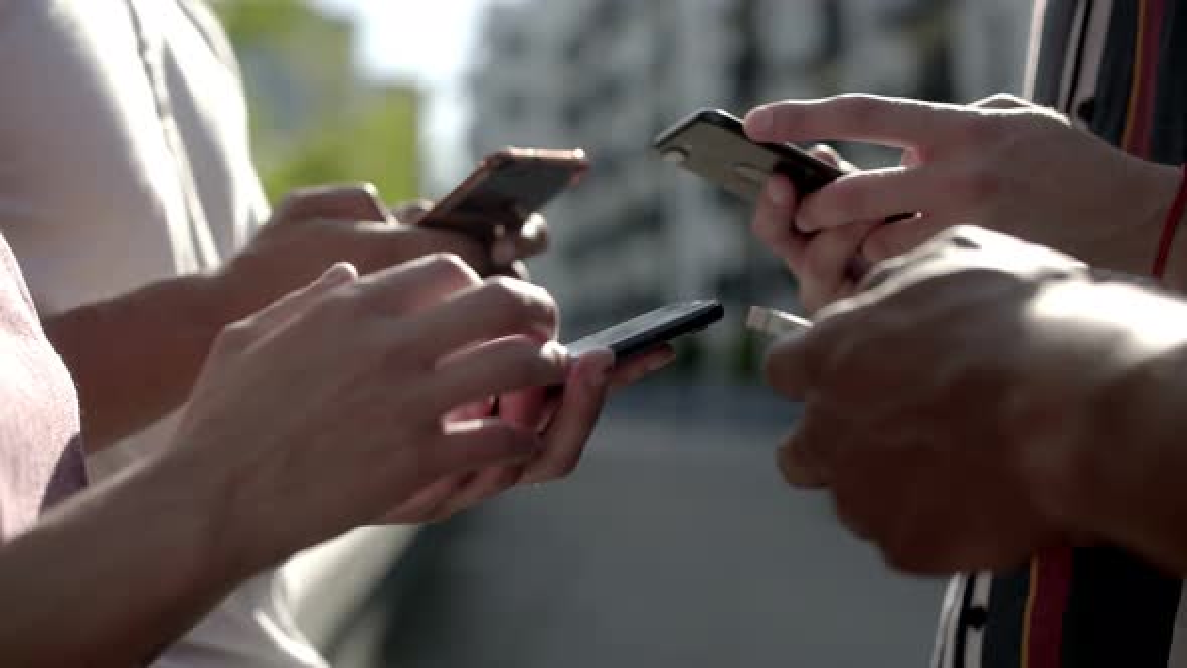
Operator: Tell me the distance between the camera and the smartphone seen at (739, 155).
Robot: 1049 millimeters
